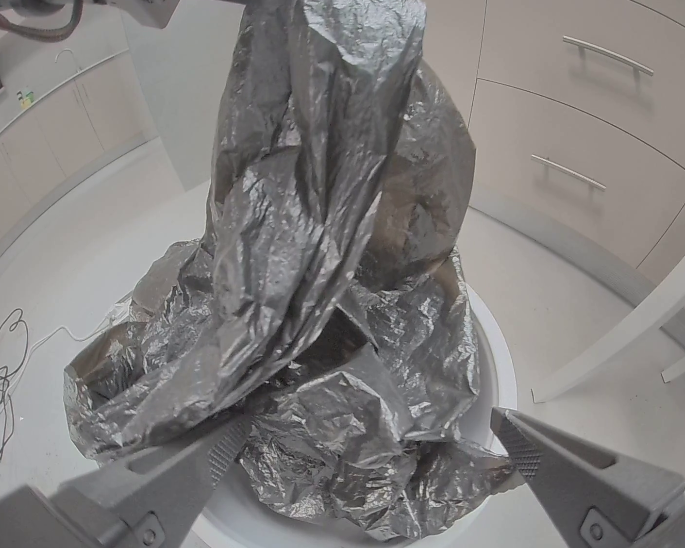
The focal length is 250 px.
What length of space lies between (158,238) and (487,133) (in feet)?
3.027

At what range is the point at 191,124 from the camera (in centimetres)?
74.0

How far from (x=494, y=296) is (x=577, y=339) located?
19.2 centimetres

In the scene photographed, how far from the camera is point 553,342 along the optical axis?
1.175 feet

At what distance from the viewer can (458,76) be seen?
41.0cm

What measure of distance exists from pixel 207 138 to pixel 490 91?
90.0cm

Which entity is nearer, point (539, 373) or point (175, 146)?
point (539, 373)

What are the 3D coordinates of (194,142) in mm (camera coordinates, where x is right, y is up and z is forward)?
(-535, 472, 787)

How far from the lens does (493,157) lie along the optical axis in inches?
18.11

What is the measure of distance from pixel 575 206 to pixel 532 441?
546 millimetres

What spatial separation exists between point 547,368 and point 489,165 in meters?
0.430

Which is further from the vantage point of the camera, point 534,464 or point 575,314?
point 575,314

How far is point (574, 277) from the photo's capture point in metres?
0.446

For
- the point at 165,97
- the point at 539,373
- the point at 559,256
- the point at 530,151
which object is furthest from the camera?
the point at 165,97

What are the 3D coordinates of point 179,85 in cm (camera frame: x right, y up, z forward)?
(-54.2, 61.7, 63.6)

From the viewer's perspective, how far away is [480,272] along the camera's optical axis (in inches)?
18.99

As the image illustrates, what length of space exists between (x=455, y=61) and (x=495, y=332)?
0.550m

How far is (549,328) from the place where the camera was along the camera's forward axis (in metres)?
0.377

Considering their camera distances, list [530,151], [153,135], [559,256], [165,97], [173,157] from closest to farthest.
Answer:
1. [530,151]
2. [559,256]
3. [165,97]
4. [173,157]
5. [153,135]

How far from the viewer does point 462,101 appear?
1.434 feet

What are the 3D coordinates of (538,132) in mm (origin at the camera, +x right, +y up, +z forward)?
(361, 275, 357)

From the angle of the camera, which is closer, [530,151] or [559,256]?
[530,151]

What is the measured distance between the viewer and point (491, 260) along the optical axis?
0.503m
